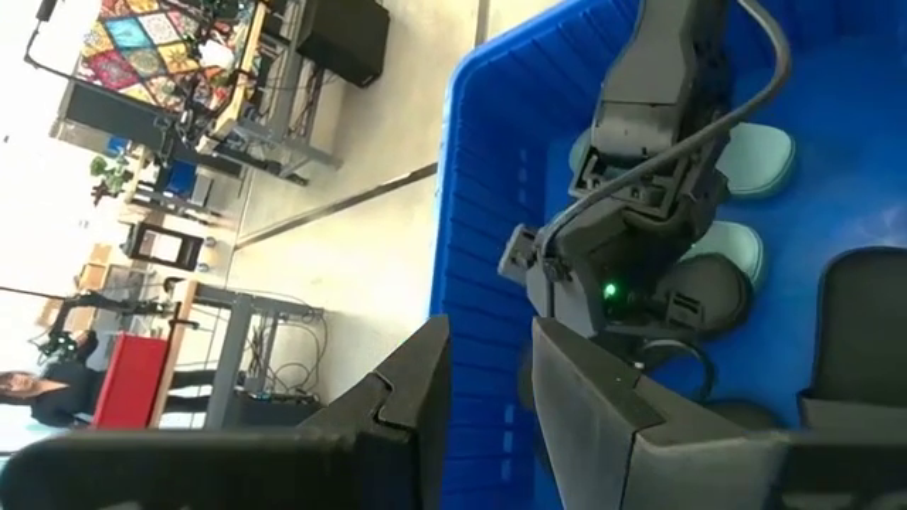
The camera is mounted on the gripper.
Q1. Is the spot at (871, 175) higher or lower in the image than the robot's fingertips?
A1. The spot at (871, 175) is higher in the image.

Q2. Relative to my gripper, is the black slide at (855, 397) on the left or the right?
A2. Right, no doubt.

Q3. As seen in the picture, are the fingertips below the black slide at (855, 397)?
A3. No.

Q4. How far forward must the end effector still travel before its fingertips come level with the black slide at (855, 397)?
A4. That'd be 8.9 in.

